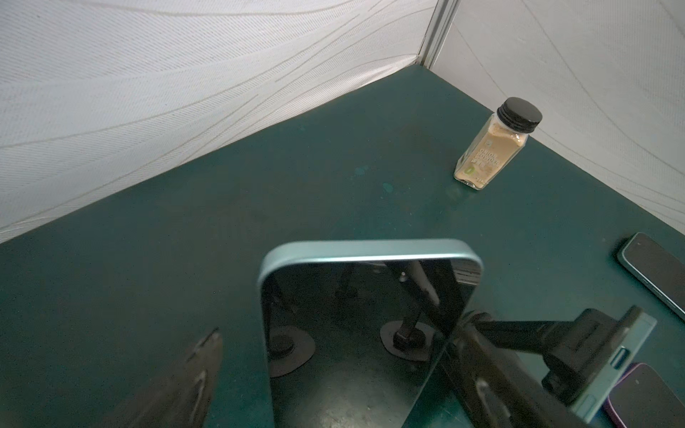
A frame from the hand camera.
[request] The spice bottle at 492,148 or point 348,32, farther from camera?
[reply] point 348,32
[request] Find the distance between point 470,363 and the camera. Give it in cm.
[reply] 8.6 centimetres
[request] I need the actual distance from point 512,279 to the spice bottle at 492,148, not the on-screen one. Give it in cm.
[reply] 14.3 centimetres
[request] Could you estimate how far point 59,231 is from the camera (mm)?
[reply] 238 millimetres
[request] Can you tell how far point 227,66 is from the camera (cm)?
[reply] 27.3 centimetres
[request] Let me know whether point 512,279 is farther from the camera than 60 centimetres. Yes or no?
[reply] no
